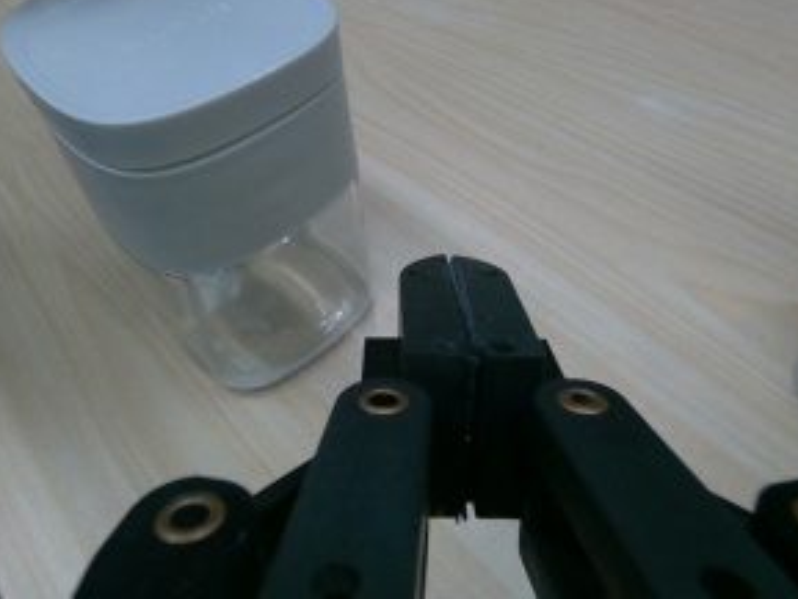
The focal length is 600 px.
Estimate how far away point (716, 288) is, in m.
0.232
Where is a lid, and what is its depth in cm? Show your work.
Position in the image: (164, 53)
Opposite edges: (36, 102), (330, 4)
Apparent span = √((330 - 36)² + (102 - 4)²) = 310 px
True span ≈ 7.3 cm
Distance from the camera = focal length × true span / apparent span = 600 × 7.3 / 310 = 14.1 cm
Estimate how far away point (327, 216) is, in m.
0.195
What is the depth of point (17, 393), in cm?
21.5
